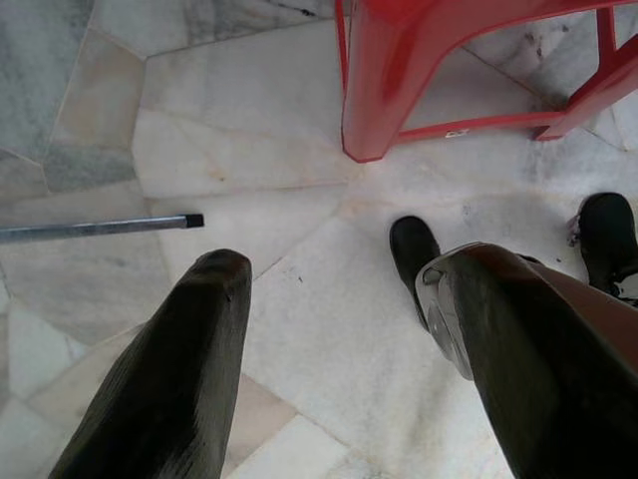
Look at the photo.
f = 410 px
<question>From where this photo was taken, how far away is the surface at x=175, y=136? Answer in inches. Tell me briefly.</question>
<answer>Approximately 26.4 inches.</answer>
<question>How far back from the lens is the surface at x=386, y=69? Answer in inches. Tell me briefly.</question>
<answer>Roughly 11.6 inches from the viewpoint.</answer>
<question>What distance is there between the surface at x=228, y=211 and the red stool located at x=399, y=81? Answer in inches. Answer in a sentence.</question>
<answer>That's roughly 16.9 inches.</answer>
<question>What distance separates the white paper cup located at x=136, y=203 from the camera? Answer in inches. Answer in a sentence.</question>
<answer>I can't see the white paper cup here.</answer>
